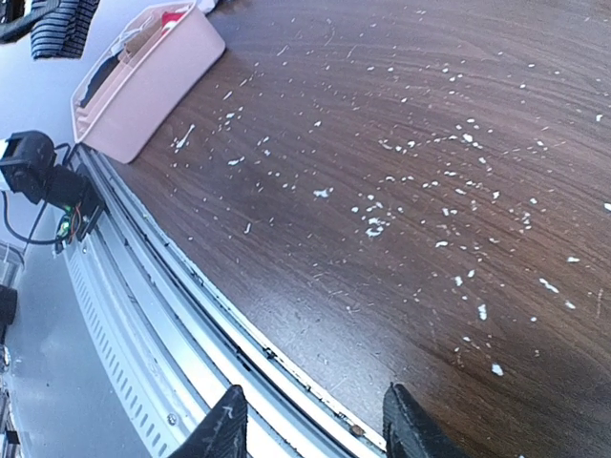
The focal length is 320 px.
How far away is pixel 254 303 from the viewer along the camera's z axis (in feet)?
0.726

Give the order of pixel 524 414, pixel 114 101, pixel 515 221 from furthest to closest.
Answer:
pixel 114 101 → pixel 515 221 → pixel 524 414

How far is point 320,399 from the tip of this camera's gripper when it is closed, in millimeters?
100

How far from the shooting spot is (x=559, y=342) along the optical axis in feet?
0.418

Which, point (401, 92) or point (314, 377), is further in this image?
point (401, 92)

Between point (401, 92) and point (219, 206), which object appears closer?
point (401, 92)

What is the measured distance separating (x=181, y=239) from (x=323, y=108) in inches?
6.78

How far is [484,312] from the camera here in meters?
0.154

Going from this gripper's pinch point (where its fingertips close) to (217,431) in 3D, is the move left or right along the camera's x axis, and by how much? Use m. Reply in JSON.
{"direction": "left", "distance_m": 0.024}

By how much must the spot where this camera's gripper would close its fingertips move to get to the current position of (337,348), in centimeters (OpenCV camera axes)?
(1.5, 1.8, 9.2)

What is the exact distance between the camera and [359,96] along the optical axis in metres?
0.249

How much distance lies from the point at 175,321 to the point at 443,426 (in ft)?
0.712

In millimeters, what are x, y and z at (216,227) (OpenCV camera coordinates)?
(-79, 1, 267)

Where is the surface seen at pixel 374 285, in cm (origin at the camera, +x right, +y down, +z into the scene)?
(3.8, 3.5, 18.9)

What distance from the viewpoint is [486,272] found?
161 millimetres

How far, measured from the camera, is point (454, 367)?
15.0 centimetres

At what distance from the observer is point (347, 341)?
0.183 m

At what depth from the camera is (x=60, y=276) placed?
389mm

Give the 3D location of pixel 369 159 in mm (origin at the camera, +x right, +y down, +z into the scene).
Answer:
(42, -47, 222)

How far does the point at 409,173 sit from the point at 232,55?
30.5 cm

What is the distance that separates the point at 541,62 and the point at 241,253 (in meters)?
0.281

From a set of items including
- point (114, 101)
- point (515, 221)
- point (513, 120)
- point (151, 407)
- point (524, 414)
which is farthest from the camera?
point (114, 101)

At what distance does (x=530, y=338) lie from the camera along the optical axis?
0.136 metres

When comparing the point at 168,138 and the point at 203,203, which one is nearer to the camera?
the point at 203,203

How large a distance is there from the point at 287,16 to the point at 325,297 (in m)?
0.355

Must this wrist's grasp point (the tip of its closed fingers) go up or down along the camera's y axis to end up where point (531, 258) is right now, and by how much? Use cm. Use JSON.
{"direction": "up", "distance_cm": 3.7}

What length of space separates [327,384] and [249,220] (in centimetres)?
13.6
